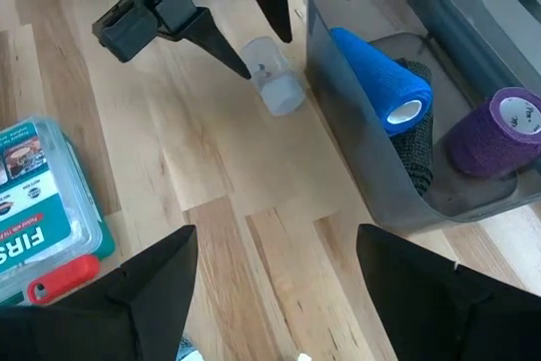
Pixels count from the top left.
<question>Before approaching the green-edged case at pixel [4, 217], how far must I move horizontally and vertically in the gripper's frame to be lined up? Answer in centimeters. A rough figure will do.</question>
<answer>17 cm left / 4 cm down.</answer>
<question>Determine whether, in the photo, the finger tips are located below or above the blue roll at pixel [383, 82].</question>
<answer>Below.</answer>
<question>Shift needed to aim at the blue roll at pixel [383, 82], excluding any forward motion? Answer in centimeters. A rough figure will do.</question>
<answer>7 cm right / 4 cm up.</answer>
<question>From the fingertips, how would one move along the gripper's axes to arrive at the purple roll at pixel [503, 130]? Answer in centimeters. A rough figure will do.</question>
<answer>15 cm right / 1 cm up / 11 cm forward.</answer>
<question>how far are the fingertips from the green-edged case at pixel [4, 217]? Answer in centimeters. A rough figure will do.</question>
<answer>19 cm.</answer>
